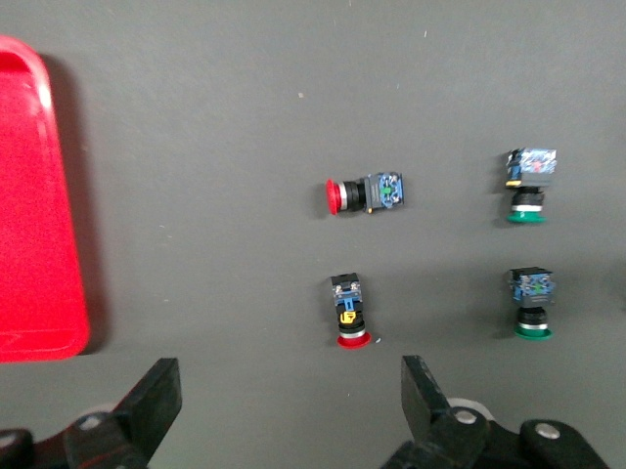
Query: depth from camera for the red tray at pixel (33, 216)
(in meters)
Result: about 0.417 meters
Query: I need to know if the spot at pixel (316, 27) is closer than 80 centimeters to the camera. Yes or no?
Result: yes
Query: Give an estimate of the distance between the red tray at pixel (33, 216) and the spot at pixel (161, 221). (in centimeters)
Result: about 14.1 centimeters
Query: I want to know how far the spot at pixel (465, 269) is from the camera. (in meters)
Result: about 0.443 meters
